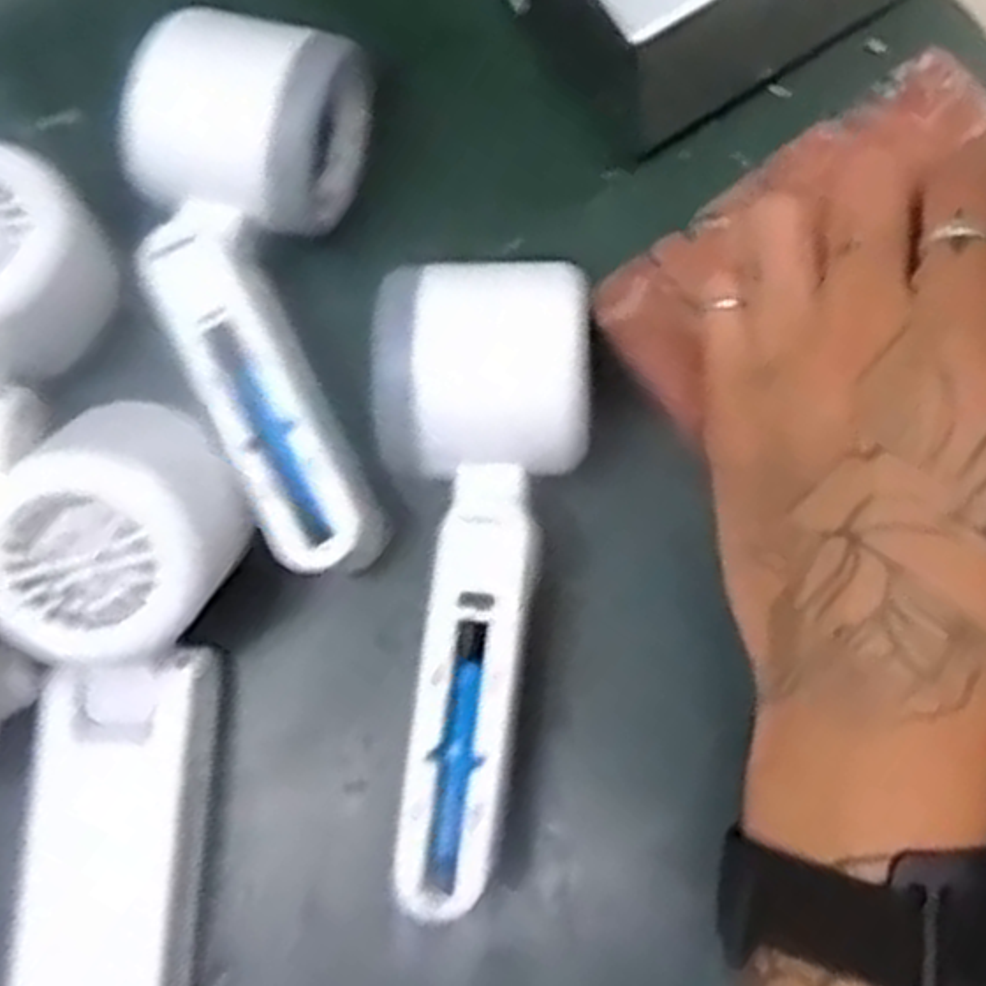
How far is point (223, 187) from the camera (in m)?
0.370
